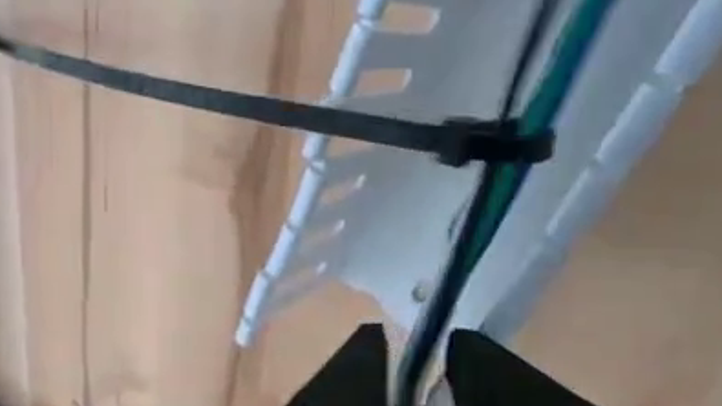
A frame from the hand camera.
**Question:** please estimate depth for pixel (132, 403)
Tell me briefly.
**Answer:** Somewhere near 25.6 centimeters.

**Question:** please estimate depth for pixel (355, 372)
Tell me briefly.
**Answer:** Somewhere near 8.3 centimeters.

**Question:** please estimate depth for pixel (39, 308)
Tell me briefly.
**Answer:** Somewhere near 27.8 centimeters.

